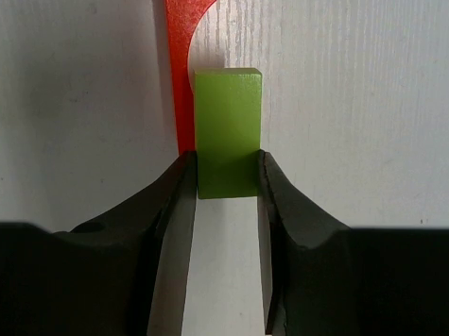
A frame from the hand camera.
[request] Give the distance from the end effector fingertips to the lime-green block at (226, 132).
[reply] ~1.5 cm
